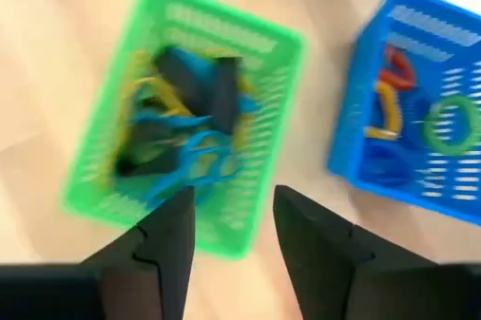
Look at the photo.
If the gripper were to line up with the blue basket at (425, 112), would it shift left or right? right
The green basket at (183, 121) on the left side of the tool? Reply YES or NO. YES
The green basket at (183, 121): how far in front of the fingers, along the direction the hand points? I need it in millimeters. 112
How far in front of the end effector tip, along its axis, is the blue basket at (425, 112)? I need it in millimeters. 161
